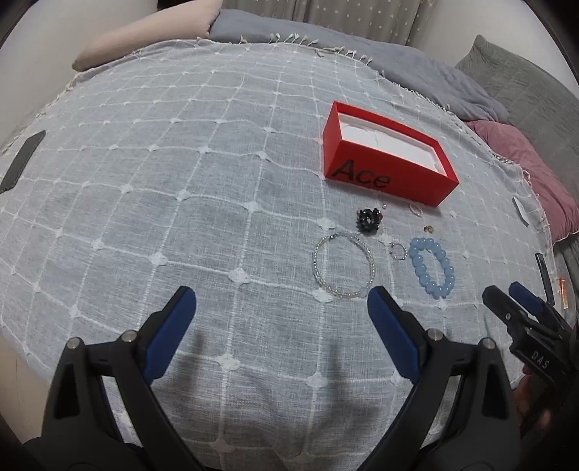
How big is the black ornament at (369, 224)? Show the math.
True size ≈ 2.5 cm
Edges: (369, 233), (370, 208)
Size in pixels = √((370 − 369)² + (233 − 208)²) = 25 px
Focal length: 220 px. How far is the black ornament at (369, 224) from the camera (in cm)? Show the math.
Distance = focal length × true size / size in pixels = 220 × 2.5 / 25 = 22.0 cm
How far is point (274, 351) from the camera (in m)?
0.144
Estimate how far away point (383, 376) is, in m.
0.137
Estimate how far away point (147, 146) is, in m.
0.237
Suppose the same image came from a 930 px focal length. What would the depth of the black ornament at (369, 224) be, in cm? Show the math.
Distance = focal length × true size / size in pixels = 930 × 2.5 / 25 = 93.0 cm
